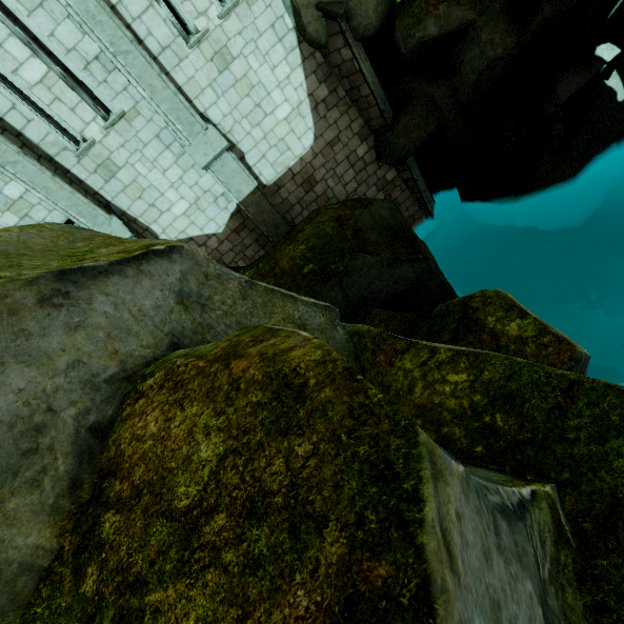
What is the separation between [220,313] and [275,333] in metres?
1.06

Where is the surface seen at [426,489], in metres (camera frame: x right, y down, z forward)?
(0.36, 0.56, 1.07)

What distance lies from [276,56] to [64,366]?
8.98 m

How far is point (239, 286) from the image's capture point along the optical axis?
3054 mm

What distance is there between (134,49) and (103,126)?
1.75 metres

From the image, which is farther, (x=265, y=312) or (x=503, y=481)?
(x=265, y=312)

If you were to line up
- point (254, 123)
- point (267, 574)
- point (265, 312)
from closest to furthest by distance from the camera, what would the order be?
1. point (267, 574)
2. point (265, 312)
3. point (254, 123)

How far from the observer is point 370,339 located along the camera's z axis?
134 inches

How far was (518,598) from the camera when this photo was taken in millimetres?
1296

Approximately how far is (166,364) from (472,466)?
200 centimetres

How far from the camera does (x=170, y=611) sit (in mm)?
1134

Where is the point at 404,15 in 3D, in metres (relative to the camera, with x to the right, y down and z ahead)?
(2.07, -6.66, 7.45)

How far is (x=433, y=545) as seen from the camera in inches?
38.8

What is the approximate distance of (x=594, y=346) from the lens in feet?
31.9

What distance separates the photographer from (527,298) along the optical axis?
37.5 feet

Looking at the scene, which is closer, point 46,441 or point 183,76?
point 46,441

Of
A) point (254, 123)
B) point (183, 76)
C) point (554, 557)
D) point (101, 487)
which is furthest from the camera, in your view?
point (254, 123)

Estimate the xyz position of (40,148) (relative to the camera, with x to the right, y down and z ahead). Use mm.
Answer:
(-5794, -3478, 7107)

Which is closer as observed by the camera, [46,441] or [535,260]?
[46,441]

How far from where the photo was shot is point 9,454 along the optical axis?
4.94 ft

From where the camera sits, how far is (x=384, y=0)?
25.1 ft

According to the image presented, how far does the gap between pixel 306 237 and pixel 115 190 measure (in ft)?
15.7

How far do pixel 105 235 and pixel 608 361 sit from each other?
12.2 meters
